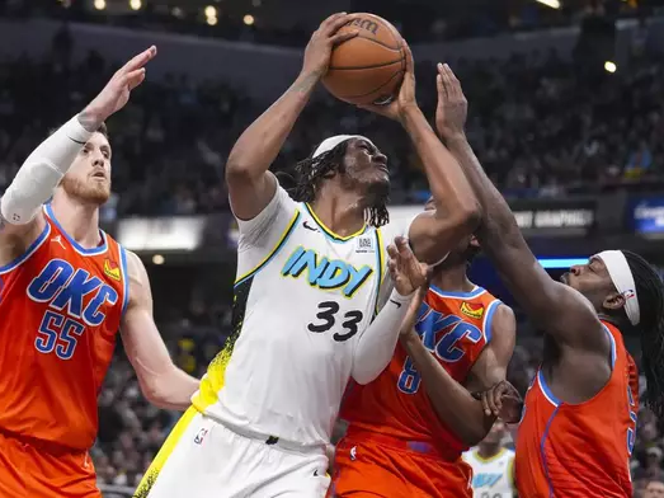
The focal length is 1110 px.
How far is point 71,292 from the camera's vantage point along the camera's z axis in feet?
16.4

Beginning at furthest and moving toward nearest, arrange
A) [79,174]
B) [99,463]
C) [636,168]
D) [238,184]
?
[636,168], [99,463], [79,174], [238,184]

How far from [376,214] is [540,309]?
2.97 feet

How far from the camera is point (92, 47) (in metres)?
29.5

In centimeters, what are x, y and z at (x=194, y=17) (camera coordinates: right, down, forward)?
(-383, -648, 3113)

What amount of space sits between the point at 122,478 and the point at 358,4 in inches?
562

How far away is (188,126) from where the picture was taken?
1109 inches

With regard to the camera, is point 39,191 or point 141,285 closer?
point 39,191

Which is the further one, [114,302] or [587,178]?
[587,178]

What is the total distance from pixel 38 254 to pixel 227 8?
1126 inches

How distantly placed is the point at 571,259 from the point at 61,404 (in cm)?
1582

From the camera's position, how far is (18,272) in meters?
4.89

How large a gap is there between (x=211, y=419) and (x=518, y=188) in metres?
16.2

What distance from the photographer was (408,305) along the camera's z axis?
14.8 ft

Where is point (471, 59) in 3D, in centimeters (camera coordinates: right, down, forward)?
(346, -470, 2753)

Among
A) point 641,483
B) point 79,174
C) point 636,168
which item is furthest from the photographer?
point 636,168

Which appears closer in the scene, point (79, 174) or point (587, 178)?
point (79, 174)

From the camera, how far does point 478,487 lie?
9512 millimetres

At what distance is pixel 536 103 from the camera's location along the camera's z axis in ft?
79.3

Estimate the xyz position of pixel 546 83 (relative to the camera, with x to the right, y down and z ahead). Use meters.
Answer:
(4.73, -3.65, 24.49)

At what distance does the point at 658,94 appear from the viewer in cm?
2189

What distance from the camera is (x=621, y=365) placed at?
194 inches

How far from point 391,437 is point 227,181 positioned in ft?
4.42
